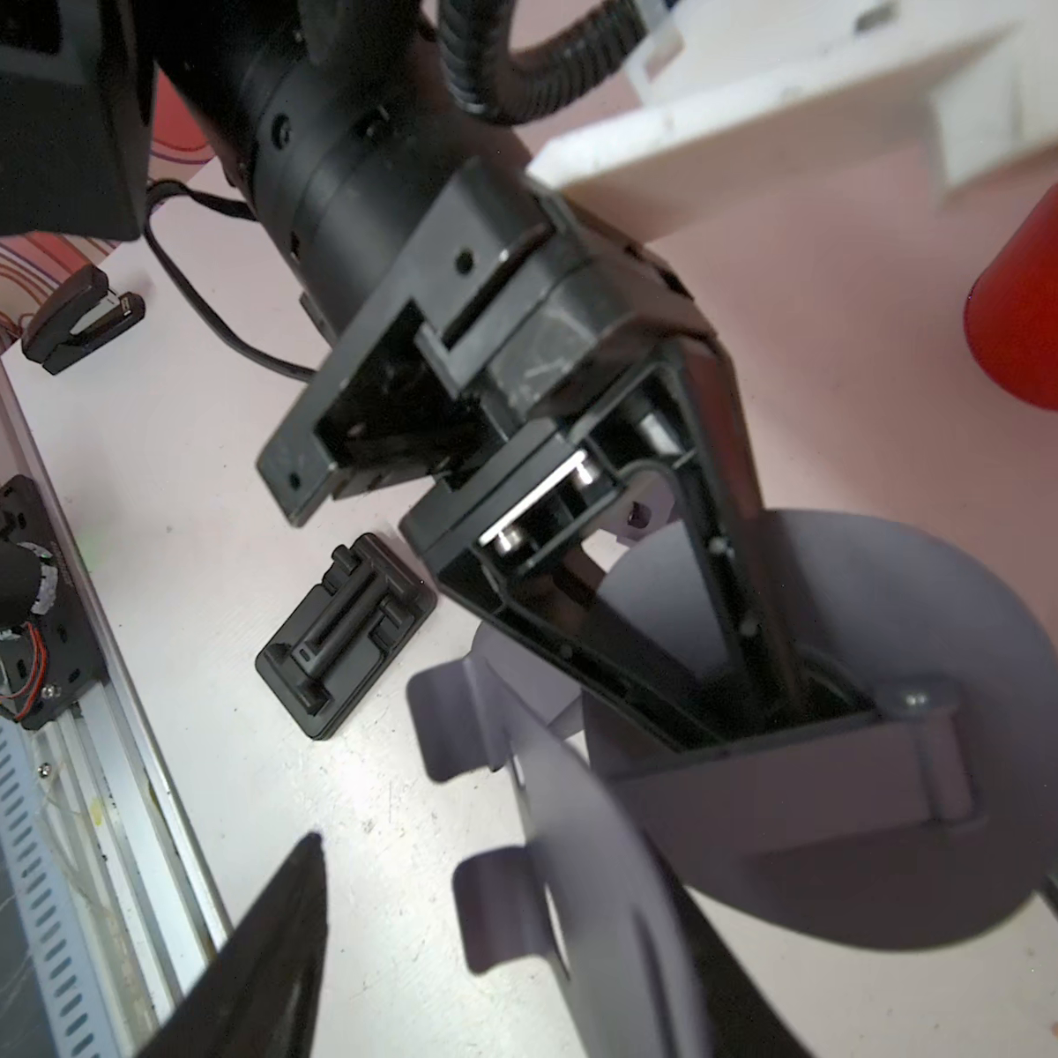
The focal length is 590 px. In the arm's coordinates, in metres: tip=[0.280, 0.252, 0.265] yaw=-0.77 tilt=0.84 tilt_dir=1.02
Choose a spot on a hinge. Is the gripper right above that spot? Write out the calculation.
Hinge: at (926, 705)
Spot straight below the gripper: (512, 843)
Error right in the picture ≈ 0.071 m
Error up in the picture ≈ 0.023 m
Picture right, in the arm's axes = (cos(yaw), sin(yaw)) = (cos(-0.77), sin(-0.77)) = (0.718, -0.696)
Picture up, in the arm's axes = (-sin(yaw), cos(yaw)) = (0.696, 0.718)
Move = error right × picture right + error up × picture up = 0.071 × (0.718, -0.696) + 0.023 × (0.696, 0.718) = (0.067, -0.033) m
Goal = tip + move = (0.280, 0.252) + (0.067, -0.033) = (0.347, 0.219) m
Distance to move = √(0.067² + (-0.033)²) = 0.075 m
Lined up (within 0.02 m)? 0.075 ≥ 0.02, so no
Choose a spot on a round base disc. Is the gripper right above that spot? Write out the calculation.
Round base disc: at (958, 622)
Spot straight below the gripper: (512, 843)
Error right in the picture ≈ 0.080 m
Error up in the picture ≈ 0.036 m
Picture right, in the arm's axes = (cos(yaw), sin(yaw)) = (cos(-0.77), sin(-0.77)) = (0.718, -0.696)
Picture up, in the arm's axes = (-sin(yaw), cos(yaw)) = (0.696, 0.718)
Move = error right × picture right + error up × picture up = 0.080 × (0.718, -0.696) + 0.036 × (0.696, 0.718) = (0.082, -0.030) m
Goal = tip + move = (0.280, 0.252) + (0.082, -0.030) = (0.362, 0.222) m
Distance to move = √(0.082² + (-0.030)²) = 0.087 m
Lined up (within 0.02 m)? 0.087 ≥ 0.02, so no
